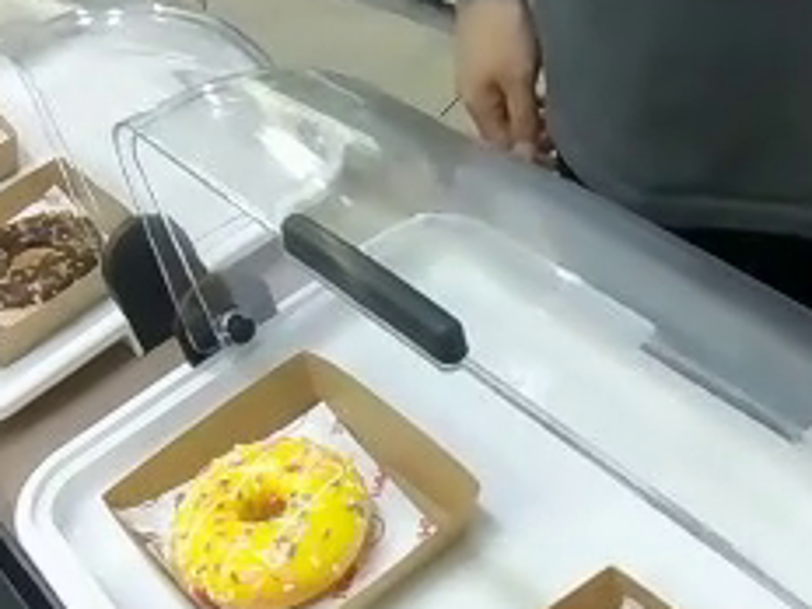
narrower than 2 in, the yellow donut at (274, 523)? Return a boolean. False
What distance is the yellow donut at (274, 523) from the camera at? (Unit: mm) 553
